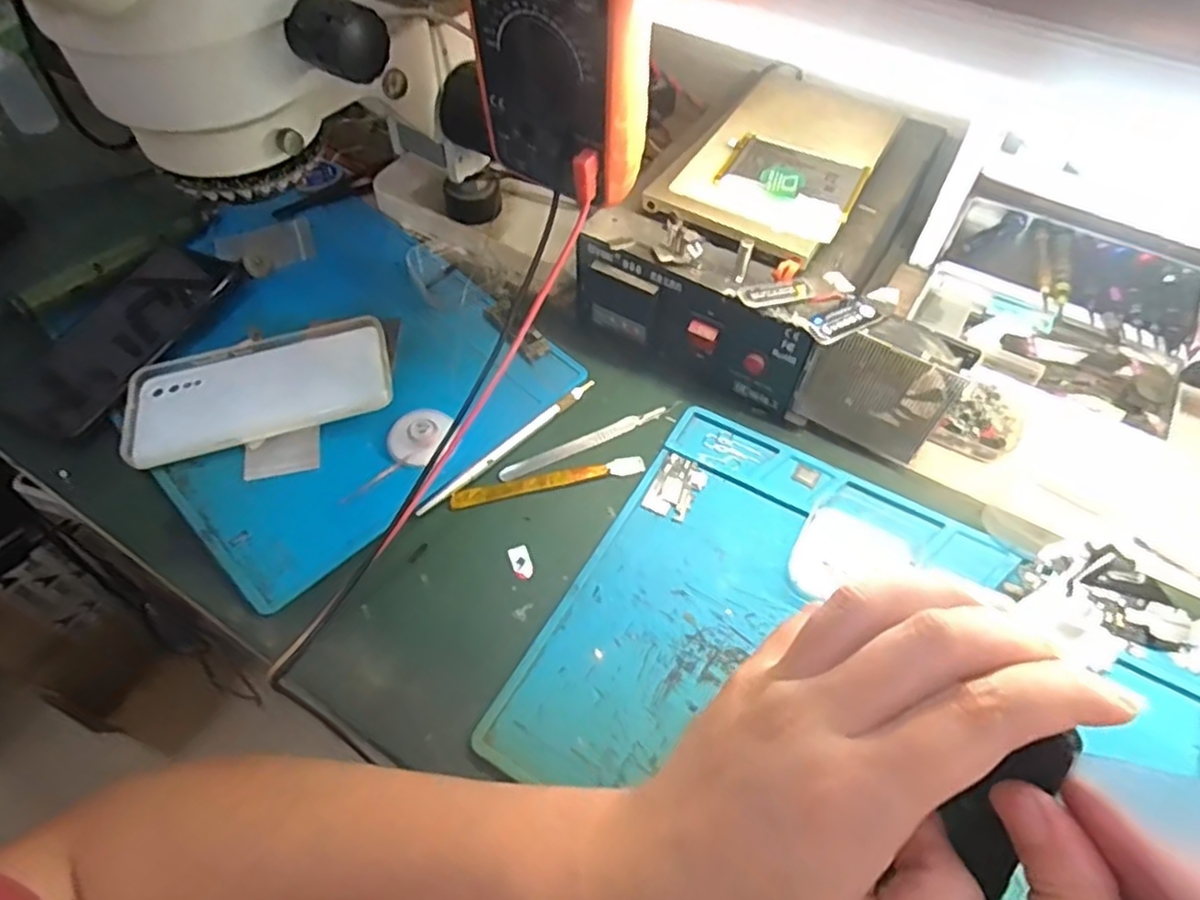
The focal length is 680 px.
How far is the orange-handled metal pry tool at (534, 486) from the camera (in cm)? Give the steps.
Edge pixels: (448, 502), (644, 463)
Physical span across the view: about 12.4 cm
Span in the image = sqrt((644 - 448)^2 + (502 - 463)^2) = 200 px
Depth = focal length * physical span / span in the image = 680 * 12.4 / 200 = 42.2 cm
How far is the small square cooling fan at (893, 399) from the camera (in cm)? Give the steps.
Edge pixels: (817, 348), (952, 406)
Physical span across the view: about 9.0 cm
Span in the image = sqrt((952 - 817)^2 + (406 - 348)^2) = 147 px
Depth = focal length * physical span / span in the image = 680 * 9.0 / 147 = 41.6 cm
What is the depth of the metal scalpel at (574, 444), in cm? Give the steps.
Edge pixels: (498, 478), (668, 407)
Physical span across the view: about 12.0 cm
Span in the image = sqrt((668 - 498)^2 + (478 - 407)^2) = 184 px
Depth = focal length * physical span / span in the image = 680 * 12.0 / 184 = 44.3 cm
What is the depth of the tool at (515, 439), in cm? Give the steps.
Edge pixels: (417, 515), (593, 382)
Physical span across the view: about 14.2 cm
Span in the image = sqrt((593 - 417)^2 + (515 - 382)^2) = 221 px
Depth = focal length * physical span / span in the image = 680 * 14.2 / 221 = 43.7 cm
